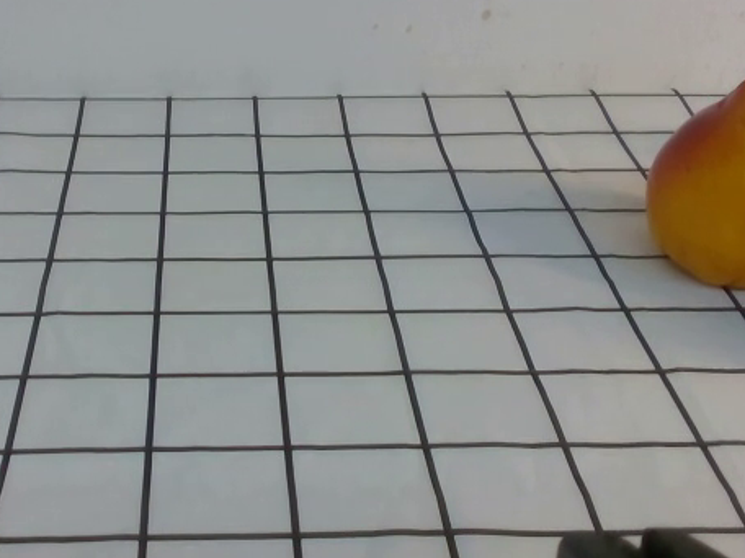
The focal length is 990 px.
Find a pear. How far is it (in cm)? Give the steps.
Position in the image: (719, 194)
Edge pixels: (709, 108), (709, 283)
Size in the image = 283 - 108 = 175 px
Actual size: about 7.1 cm
Depth = focal length * actual size / size in the image = 990 * 7.1 / 175 = 40.2 cm
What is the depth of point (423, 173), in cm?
49.4
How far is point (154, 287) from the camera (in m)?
0.413
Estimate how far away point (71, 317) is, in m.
0.397
